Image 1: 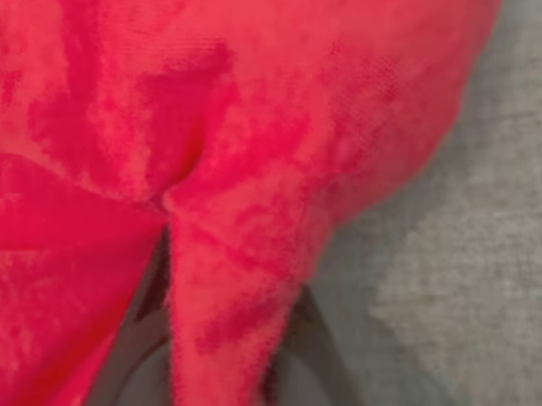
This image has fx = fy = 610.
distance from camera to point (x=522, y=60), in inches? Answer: It's roughly 3.5 in from the lens.
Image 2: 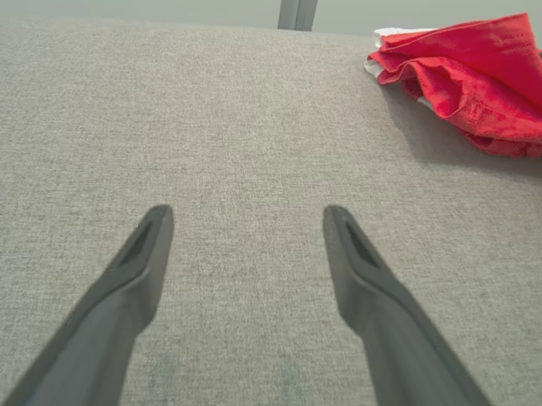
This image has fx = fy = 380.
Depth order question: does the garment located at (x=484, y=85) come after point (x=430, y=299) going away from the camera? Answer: Yep.
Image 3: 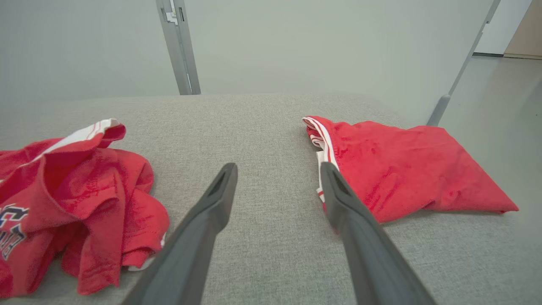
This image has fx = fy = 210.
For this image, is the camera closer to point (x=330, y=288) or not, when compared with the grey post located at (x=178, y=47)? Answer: Yep.
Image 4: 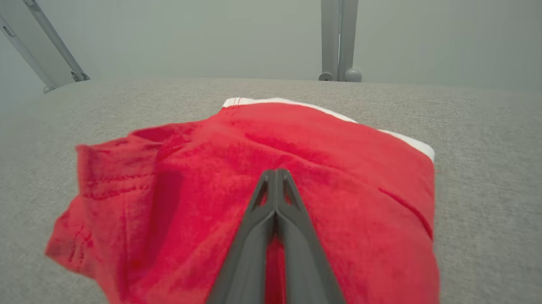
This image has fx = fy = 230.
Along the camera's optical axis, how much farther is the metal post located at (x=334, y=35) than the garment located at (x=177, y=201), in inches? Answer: 15.6 in more distance.
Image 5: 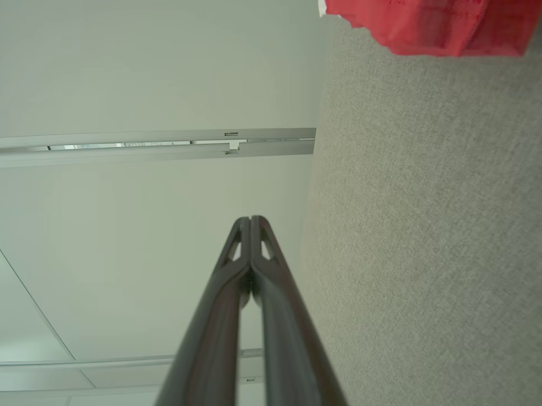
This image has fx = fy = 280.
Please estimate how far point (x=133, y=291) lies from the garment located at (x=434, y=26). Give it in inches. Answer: 43.4 in or so.
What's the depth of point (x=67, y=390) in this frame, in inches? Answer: Its depth is about 50.4 in.
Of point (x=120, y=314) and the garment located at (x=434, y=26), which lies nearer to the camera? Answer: Should be the garment located at (x=434, y=26).
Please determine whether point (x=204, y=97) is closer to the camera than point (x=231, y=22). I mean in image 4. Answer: Yep.
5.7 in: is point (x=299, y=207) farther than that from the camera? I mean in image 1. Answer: Nope.
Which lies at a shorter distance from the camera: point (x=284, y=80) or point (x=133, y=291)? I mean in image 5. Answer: Point (x=284, y=80) is closer.
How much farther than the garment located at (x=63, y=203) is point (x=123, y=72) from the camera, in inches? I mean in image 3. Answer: The gap is 21.2 in.
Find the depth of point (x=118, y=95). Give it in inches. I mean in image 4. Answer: Roughly 13.9 in from the viewpoint.
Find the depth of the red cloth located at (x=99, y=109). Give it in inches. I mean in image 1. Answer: About 3.4 in.
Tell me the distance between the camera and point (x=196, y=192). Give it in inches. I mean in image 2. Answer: It's about 7.8 in away.
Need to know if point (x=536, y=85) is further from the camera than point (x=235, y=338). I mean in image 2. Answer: Yep.
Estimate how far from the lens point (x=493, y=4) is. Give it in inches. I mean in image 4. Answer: Depth: 15.1 in.
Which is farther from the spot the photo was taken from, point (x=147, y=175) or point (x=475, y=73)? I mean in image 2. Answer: The farther one is point (x=475, y=73).
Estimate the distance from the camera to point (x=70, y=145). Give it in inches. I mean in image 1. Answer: 3.4 in, roughly.
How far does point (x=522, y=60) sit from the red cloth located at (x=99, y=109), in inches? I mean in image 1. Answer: Around 2.4 in.
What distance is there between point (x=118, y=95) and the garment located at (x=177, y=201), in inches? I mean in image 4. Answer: That's roughly 12.7 in.
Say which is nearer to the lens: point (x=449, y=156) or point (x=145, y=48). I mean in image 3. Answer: Point (x=449, y=156), I think.
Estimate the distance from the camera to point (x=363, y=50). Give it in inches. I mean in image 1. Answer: About 2.9 in.
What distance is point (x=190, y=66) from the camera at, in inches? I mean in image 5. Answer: Its depth is about 24.0 in.
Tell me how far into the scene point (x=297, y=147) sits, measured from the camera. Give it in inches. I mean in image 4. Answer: The camera is 5.0 in from point (x=297, y=147).
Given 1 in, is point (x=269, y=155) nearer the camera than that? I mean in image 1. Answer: Nope.
